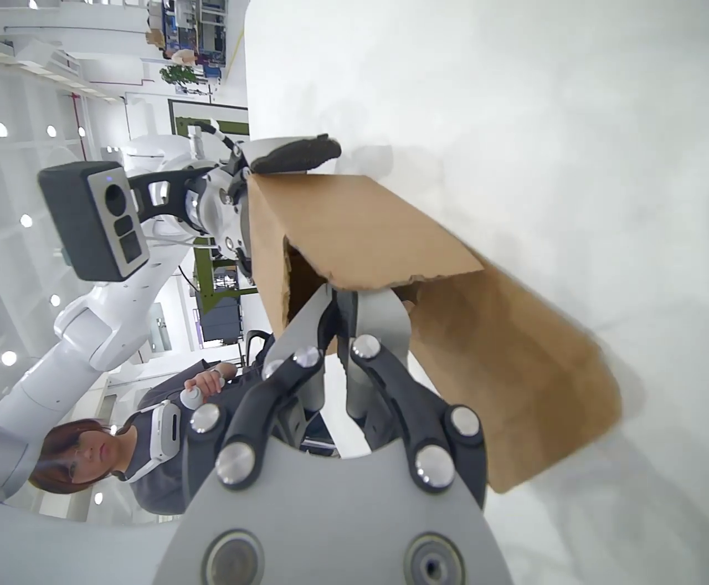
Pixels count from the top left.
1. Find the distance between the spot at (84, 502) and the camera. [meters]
3.225
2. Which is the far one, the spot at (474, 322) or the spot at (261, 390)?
spot at (474, 322)
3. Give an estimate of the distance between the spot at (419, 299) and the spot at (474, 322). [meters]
0.037
